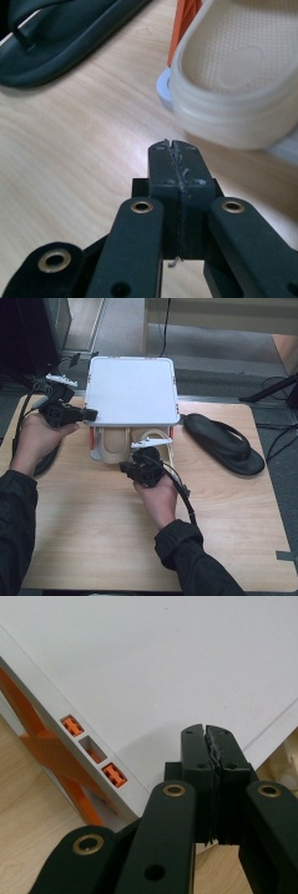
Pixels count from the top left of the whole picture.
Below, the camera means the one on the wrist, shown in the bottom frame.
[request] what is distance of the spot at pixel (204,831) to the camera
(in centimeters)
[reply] 7.9 cm
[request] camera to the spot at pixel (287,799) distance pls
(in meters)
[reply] 0.066 m
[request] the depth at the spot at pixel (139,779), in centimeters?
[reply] 10.5 cm
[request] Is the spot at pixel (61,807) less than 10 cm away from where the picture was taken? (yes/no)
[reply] no
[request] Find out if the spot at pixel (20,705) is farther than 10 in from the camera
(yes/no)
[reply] no
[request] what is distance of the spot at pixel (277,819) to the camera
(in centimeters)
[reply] 5.9 cm
